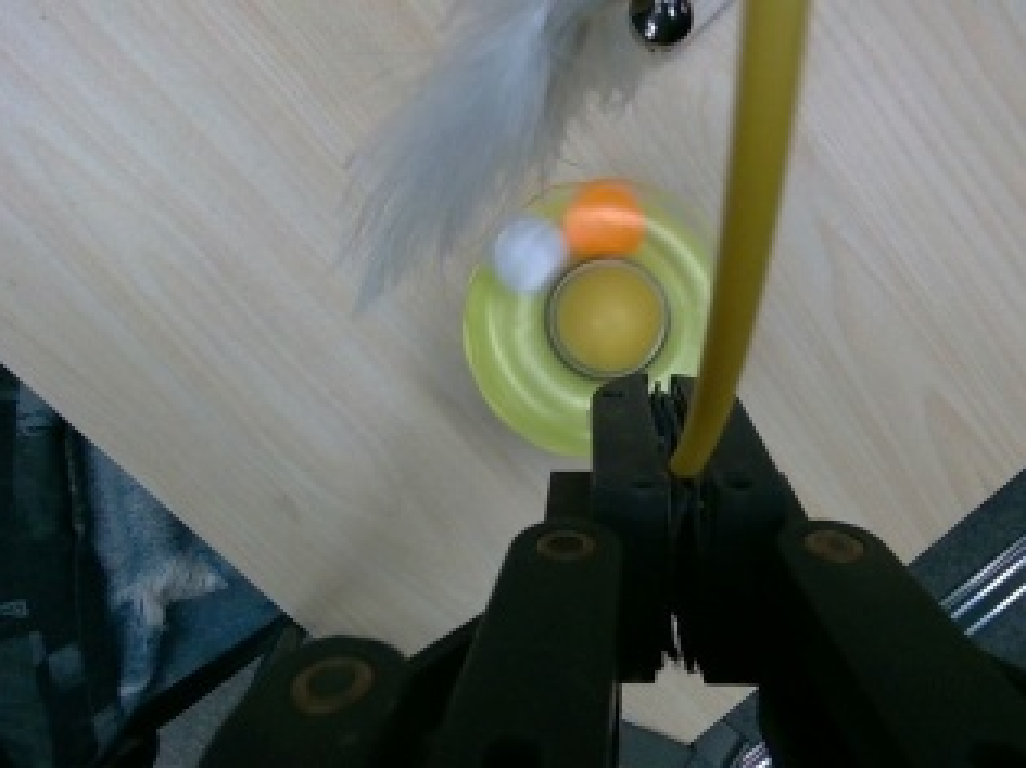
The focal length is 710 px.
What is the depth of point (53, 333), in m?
0.246
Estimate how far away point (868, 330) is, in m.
0.283
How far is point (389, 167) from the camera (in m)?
0.248
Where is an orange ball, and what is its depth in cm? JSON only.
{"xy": [600, 219], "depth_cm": 20.4}
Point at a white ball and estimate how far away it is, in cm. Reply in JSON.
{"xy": [529, 252], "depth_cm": 20.5}
